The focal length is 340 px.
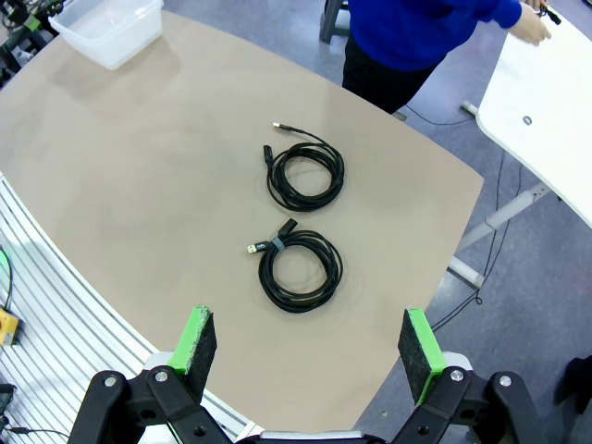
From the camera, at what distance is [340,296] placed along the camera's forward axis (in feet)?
1.679

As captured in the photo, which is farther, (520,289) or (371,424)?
(520,289)

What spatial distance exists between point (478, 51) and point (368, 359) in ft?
8.409

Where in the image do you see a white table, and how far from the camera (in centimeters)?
[546, 101], 72.8 centimeters

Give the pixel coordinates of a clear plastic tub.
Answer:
(110, 29)

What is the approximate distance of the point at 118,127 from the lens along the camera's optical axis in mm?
594

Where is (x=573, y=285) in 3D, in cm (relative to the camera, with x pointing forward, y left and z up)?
(146.9, -164.4, -32.6)

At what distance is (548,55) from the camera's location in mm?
818

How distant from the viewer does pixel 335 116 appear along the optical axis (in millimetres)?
624

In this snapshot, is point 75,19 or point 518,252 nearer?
point 75,19

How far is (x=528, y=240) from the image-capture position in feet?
5.077

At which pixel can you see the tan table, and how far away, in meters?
(139, 184), 0.555 meters

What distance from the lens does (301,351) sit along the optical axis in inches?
18.92

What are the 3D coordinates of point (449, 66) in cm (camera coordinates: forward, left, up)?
(194.4, -104.9, 113.2)

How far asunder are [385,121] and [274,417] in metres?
0.570

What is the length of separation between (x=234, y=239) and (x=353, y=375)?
0.285 meters

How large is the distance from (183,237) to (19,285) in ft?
1.702

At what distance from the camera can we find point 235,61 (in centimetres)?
66.4

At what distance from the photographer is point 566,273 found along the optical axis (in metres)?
1.493

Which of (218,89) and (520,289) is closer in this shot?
(218,89)
